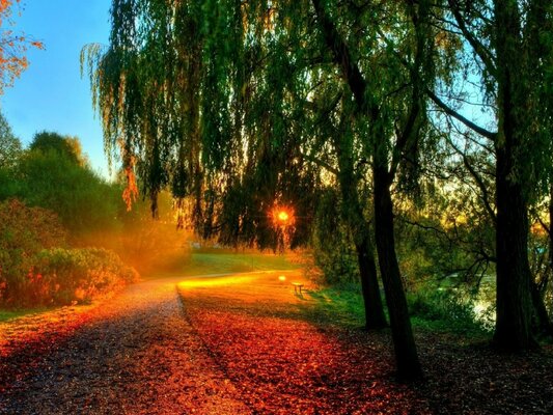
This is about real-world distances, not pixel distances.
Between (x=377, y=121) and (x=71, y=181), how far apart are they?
85.4 feet

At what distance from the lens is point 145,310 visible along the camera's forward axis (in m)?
12.2

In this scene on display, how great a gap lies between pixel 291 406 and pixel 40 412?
307 centimetres

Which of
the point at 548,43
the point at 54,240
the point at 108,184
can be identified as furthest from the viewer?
the point at 108,184

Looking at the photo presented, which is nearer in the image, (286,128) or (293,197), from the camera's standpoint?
(286,128)

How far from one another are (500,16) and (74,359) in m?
8.21

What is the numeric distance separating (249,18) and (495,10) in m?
3.09

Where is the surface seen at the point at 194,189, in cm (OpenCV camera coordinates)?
(-172, -38, 854)

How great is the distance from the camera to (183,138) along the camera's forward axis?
23.5 feet

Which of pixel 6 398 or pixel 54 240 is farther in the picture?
pixel 54 240

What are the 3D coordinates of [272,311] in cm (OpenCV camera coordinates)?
(-14, 338, 1326)

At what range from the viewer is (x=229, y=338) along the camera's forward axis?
8.74 metres

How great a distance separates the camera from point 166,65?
6.46 metres

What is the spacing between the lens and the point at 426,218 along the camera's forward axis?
10.0m

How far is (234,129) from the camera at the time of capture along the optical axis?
6275 millimetres

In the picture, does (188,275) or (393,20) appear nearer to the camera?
(393,20)

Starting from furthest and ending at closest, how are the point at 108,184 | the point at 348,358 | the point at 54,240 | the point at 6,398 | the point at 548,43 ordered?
the point at 108,184
the point at 54,240
the point at 348,358
the point at 6,398
the point at 548,43

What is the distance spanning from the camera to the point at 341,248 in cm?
1058

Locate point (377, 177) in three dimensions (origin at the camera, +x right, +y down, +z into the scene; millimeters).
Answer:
(1520, -447, 6202)

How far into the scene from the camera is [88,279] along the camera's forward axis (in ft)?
49.1

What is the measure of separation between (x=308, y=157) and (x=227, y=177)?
2329 millimetres

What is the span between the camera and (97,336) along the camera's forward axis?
8.76m

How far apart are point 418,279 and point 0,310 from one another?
11899 mm
